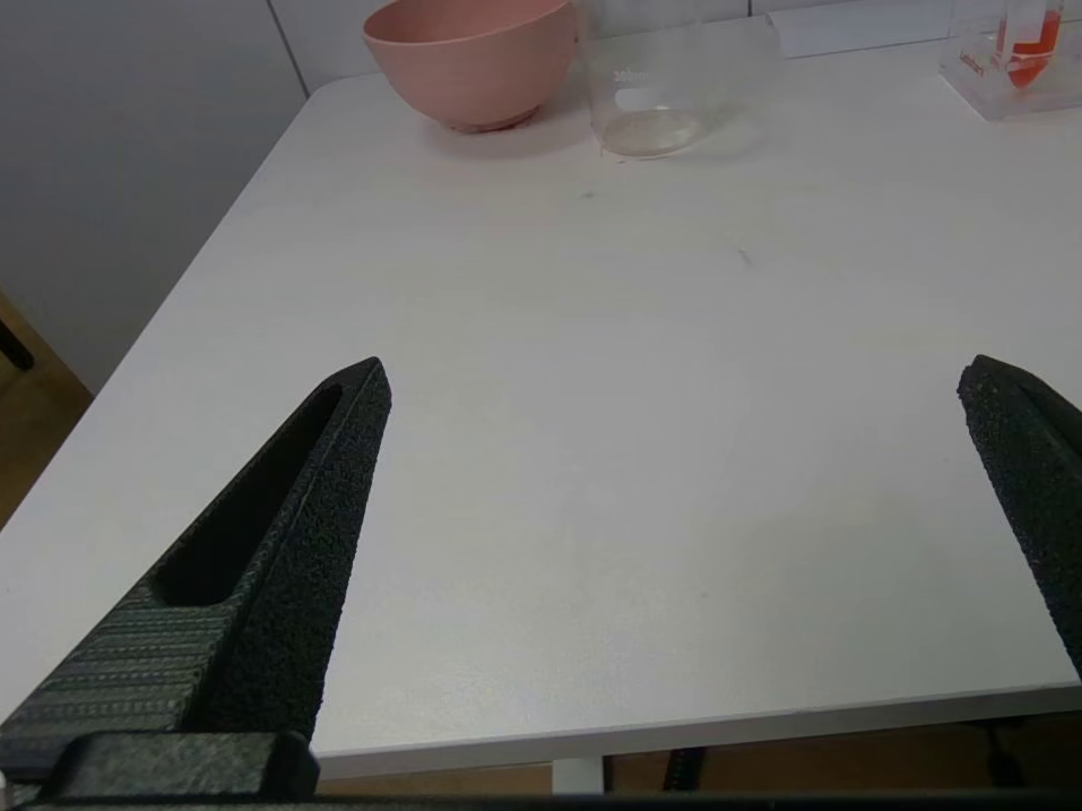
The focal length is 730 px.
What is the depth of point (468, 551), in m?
0.261
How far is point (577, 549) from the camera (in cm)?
25.5
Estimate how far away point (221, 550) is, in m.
0.080
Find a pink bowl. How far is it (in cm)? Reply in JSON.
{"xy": [472, 54], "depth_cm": 44.6}
